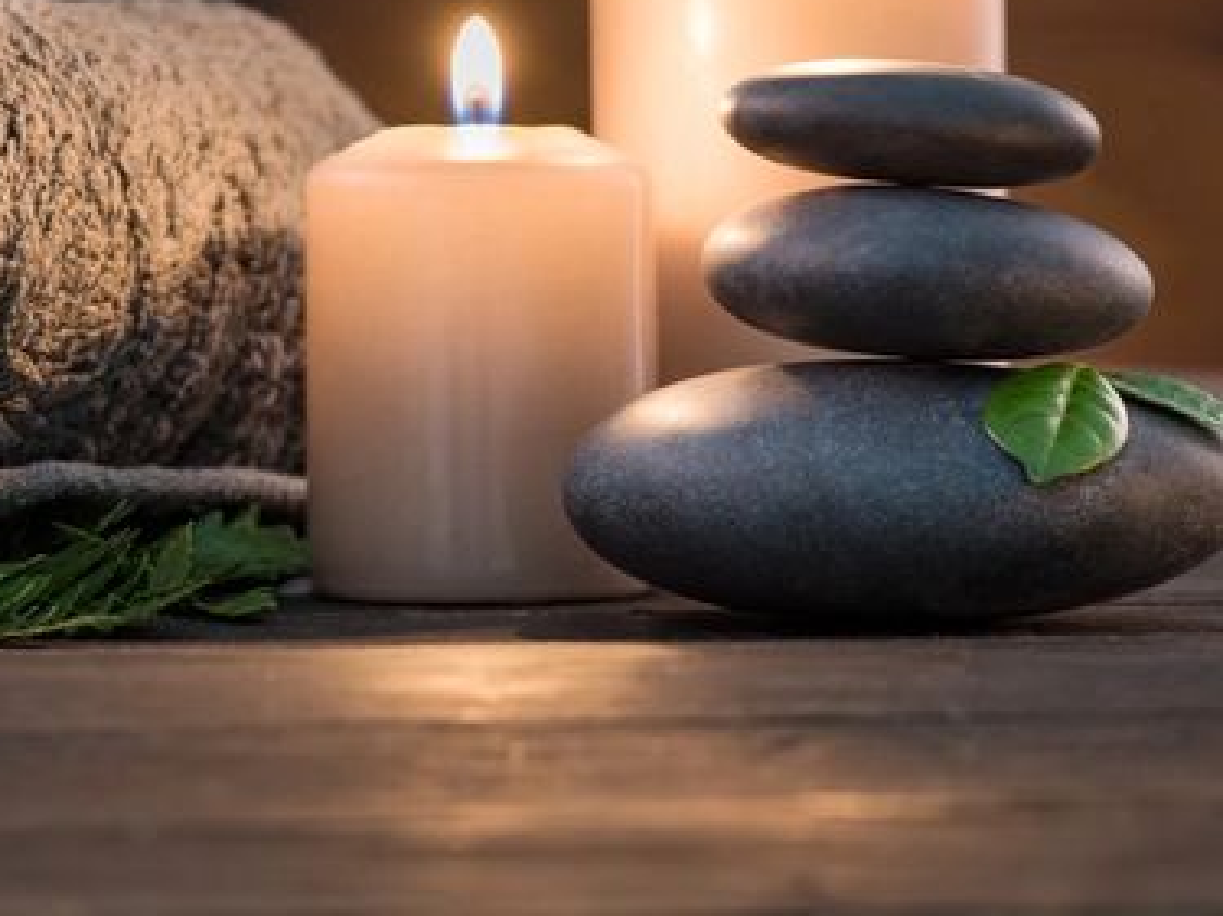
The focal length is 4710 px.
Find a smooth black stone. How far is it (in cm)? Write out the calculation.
Location: (924, 275)
Edges: (706, 259), (1149, 291)
Apparent span = √((1149 - 706)² + (291 - 259)²) = 444 px
True span ≈ 7.7 cm
Depth = focal length · true span / apparent span = 4710 · 7.7 / 444 = 81.7 cm
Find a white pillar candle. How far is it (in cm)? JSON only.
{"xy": [771, 1], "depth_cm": 90.7}
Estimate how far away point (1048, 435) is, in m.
0.797
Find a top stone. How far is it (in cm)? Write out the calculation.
Location: (911, 125)
Edges: (725, 109), (1100, 138)
Apparent span = √((1100 - 725)² + (138 - 109)²) = 376 px
True span ≈ 6.6 cm
Depth = focal length · true span / apparent span = 4710 · 6.6 / 376 = 82.7 cm
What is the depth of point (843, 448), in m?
0.802
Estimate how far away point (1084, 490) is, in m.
0.795
